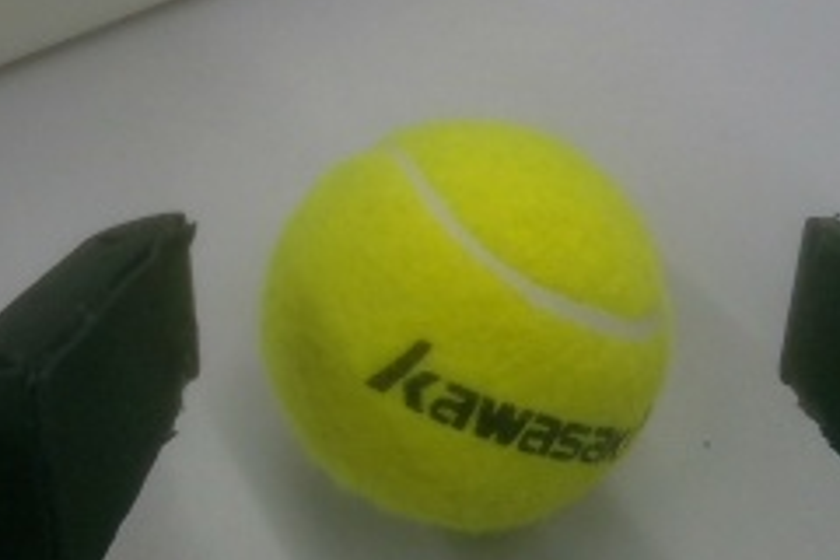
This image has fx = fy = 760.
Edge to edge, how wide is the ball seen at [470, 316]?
Just about 2.4 inches.
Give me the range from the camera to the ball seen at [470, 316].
About 3.9 inches.
